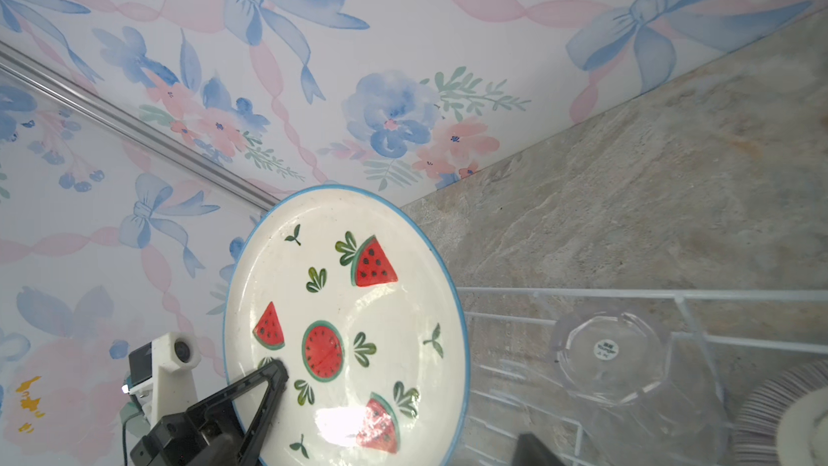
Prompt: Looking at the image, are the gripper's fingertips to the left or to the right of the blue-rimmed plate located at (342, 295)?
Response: right

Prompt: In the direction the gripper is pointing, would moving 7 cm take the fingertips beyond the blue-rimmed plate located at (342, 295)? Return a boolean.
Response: False

